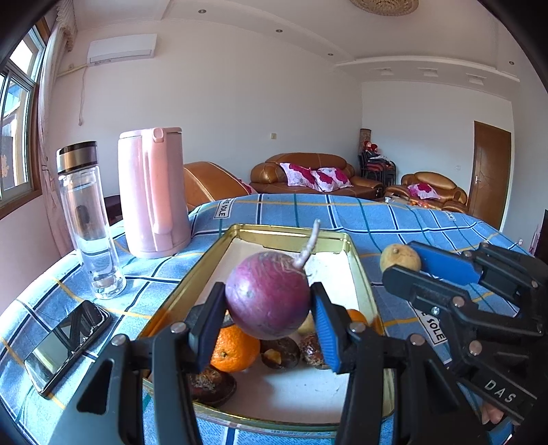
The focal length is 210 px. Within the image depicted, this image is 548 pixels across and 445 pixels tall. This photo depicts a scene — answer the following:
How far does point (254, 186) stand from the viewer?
2.596m

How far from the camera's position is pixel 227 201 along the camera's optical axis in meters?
0.465

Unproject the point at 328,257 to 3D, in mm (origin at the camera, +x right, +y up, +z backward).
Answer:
(99, -38, -332)

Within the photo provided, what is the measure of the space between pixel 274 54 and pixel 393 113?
2690 millimetres

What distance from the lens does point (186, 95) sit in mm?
1876

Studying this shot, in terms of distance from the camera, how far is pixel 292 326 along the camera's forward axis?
0.312 ft

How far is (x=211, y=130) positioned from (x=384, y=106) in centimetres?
363.0

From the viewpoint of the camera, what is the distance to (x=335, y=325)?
0.078 meters

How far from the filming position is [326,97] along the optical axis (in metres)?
3.083

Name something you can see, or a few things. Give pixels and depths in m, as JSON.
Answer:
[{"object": "gold metal tray", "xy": [333, 244], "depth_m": 0.330}]

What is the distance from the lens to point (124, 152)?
264mm

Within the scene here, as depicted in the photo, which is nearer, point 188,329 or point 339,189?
point 188,329

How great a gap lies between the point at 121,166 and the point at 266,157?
272.9 centimetres

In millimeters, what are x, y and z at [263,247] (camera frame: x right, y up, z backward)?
(-8, -23, -354)

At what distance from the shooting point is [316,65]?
2705 millimetres

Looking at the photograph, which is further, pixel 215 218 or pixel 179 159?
pixel 215 218

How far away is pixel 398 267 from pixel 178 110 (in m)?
2.529

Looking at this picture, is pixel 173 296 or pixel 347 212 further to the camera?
pixel 347 212
